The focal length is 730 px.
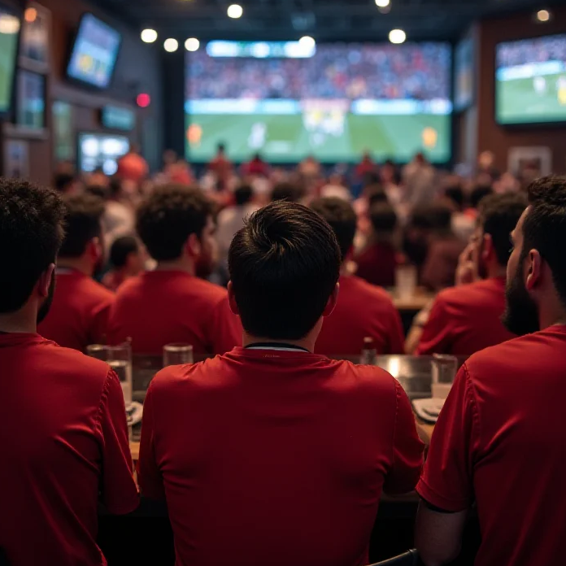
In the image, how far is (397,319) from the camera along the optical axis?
276 cm

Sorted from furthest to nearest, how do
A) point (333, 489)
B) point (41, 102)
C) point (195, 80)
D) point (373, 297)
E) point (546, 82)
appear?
1. point (195, 80)
2. point (546, 82)
3. point (41, 102)
4. point (373, 297)
5. point (333, 489)

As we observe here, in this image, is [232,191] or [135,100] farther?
[135,100]

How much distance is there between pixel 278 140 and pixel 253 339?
14748 millimetres

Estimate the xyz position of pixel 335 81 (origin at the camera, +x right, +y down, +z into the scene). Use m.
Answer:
(1.12, -4.31, 15.53)

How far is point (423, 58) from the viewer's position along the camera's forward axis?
50.4 ft

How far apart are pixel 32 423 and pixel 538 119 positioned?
1190 cm

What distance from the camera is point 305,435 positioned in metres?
1.25

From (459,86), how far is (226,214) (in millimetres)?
10014

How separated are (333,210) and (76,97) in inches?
319

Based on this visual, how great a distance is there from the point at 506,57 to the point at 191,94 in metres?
6.79

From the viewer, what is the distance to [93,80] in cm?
1039

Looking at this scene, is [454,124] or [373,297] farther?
[454,124]

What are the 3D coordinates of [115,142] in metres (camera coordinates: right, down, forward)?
(-2.77, -2.31, 12.02)

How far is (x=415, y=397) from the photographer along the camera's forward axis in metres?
2.09

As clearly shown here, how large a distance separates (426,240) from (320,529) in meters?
4.15

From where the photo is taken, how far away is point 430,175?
10.5 m

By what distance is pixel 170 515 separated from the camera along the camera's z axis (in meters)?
1.34

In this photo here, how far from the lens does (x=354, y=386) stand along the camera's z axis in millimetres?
1294

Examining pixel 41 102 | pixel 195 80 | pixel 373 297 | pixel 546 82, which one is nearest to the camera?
pixel 373 297

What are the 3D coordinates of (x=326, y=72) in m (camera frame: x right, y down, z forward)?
(0.93, -4.49, 15.49)

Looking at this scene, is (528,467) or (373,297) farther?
(373,297)

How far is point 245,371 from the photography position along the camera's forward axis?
1.28m
